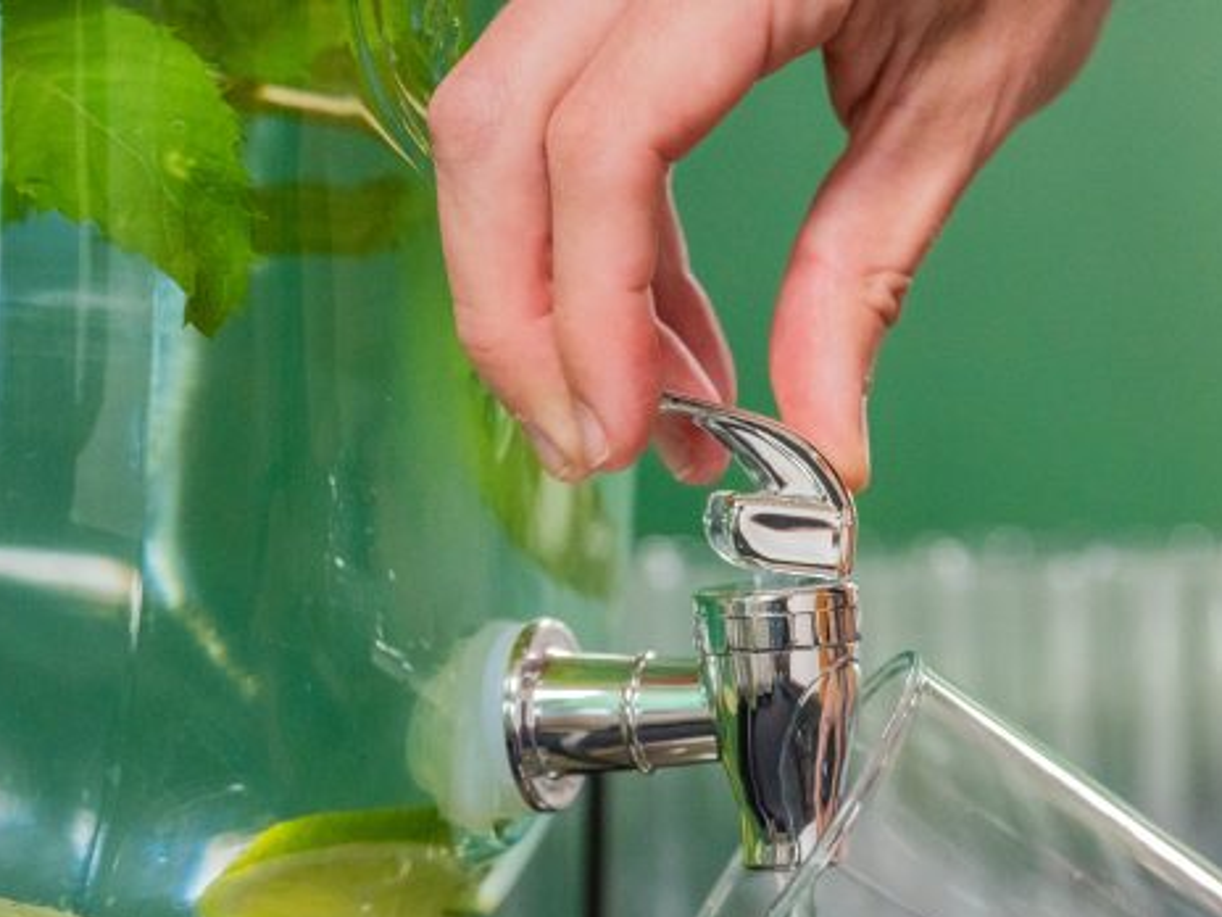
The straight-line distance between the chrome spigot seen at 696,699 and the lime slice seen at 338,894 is 6.4 cm.
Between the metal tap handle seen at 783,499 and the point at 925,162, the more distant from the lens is the point at 925,162.
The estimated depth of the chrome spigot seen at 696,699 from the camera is 58.6 cm.
